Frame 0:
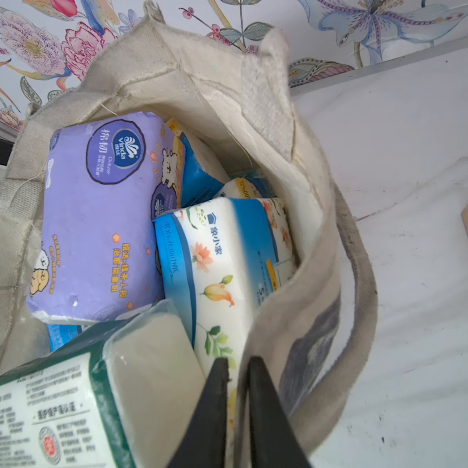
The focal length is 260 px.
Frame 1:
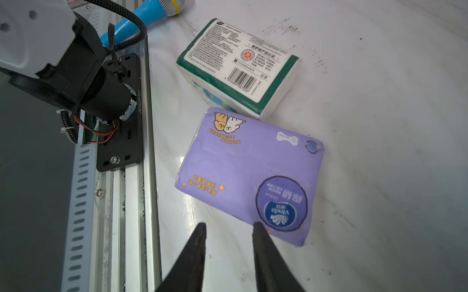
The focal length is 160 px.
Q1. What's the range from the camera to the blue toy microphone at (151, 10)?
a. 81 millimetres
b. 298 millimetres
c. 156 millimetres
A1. b

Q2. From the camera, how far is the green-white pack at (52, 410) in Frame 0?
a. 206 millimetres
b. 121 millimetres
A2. b

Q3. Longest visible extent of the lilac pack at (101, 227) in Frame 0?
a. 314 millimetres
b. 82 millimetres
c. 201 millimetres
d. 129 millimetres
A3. d

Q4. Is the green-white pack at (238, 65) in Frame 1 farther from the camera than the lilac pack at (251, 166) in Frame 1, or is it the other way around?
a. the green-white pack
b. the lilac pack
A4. a

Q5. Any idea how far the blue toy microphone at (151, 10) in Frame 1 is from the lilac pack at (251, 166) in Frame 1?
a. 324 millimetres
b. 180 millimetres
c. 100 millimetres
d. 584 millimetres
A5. a

